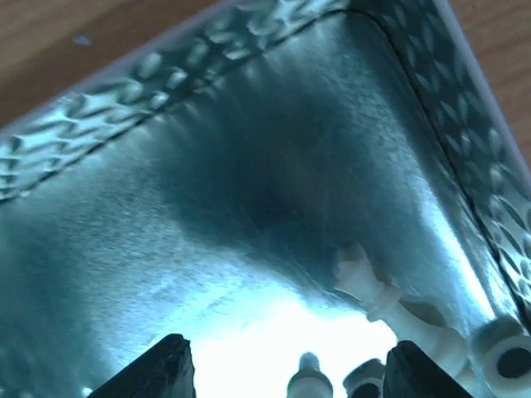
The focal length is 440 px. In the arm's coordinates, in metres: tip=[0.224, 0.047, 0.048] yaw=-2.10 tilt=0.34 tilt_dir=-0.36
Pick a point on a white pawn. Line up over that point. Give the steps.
White pawn: at (522, 370)
Going straight down, the gripper lands at: (302, 295)
Offset right in the picture ≈ 0.061 m
Offset up in the picture ≈ -0.014 m
Picture right, in the arm's axes = (cos(yaw), sin(yaw)) = (cos(-2.10), sin(-2.10)) = (-0.505, -0.863)
Picture up, in the arm's axes = (-sin(yaw), cos(yaw)) = (0.863, -0.505)
Move = offset right · picture right + offset up · picture up = 0.061 · (-0.505, -0.863) + (-0.014) · (0.863, -0.505) = (-0.043, -0.046) m
New position = tip + move = (0.224, 0.047) + (-0.043, -0.046) = (0.181, 0.001) m
Length of the move = √((-0.043)² + (-0.046)²) = 0.063 m
Lined up already (within 0.02 m)? 0.063 ≥ 0.02, so no
